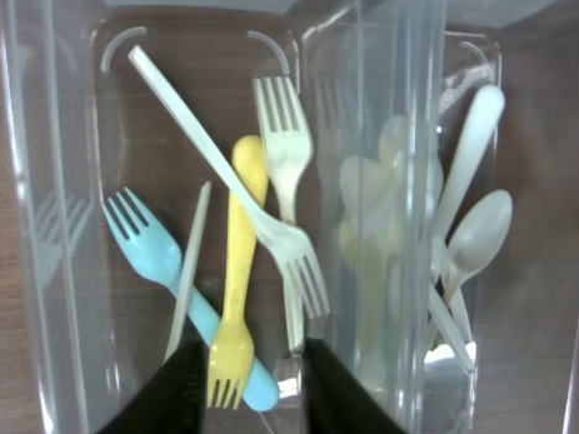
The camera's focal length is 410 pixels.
Looking at this photo, what's the depth of the point at column 355, row 105? 0.247 m
Looking at this photo, what's the depth of the point at column 63, row 191? 0.206 m
Looking at this photo, what's the depth of the point at column 465, row 103? 0.269 m
Looking at this photo, what's the depth of the point at column 46, row 124? 0.199 m
Looking at this photo, what's the depth of the point at column 483, row 144? 0.266 m
Looking at this photo, what's the depth of the point at column 368, row 193? 0.253 m
